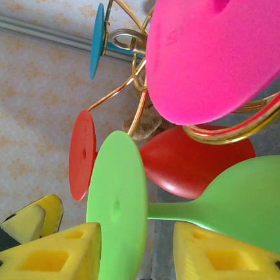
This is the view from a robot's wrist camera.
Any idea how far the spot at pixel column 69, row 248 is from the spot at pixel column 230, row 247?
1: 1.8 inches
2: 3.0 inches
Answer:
1
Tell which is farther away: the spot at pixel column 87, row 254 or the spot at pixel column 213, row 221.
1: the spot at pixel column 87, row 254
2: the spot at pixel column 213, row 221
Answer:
2
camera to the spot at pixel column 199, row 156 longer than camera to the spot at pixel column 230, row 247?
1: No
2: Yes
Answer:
2
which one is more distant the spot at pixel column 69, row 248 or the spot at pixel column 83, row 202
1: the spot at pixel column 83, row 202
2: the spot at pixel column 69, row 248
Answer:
1
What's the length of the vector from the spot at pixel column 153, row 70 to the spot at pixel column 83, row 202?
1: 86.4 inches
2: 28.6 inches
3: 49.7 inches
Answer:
2
